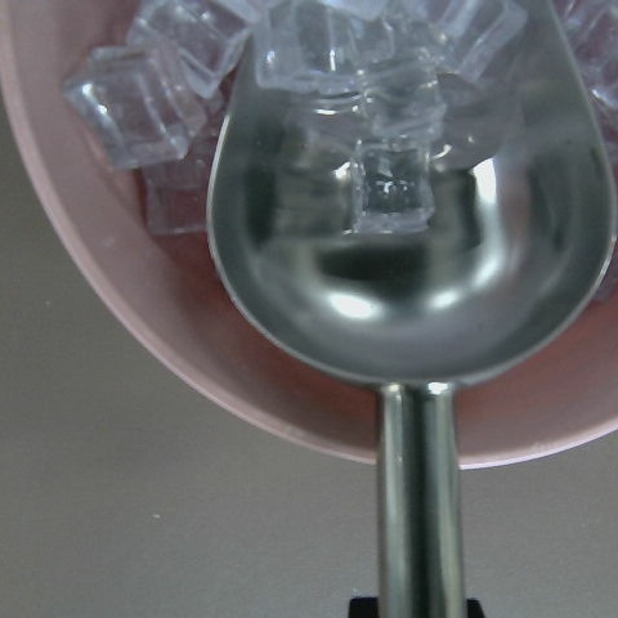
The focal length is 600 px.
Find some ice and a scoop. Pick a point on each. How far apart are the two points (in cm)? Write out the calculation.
Ice: at (131, 93), depth: about 15.0 cm
Scoop: at (408, 316), depth: about 14.6 cm
Offset in the image plane: about 9.0 cm
Depth offset = 15.0 - 14.6 = 0.4 cm
Distance = sqrt(offset in the image plane^2 + depth offset^2) = sqrt(9.0^2 + 0.4^2) = 9.0 cm
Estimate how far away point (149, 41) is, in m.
0.155
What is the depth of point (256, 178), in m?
0.155
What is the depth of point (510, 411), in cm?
15.3
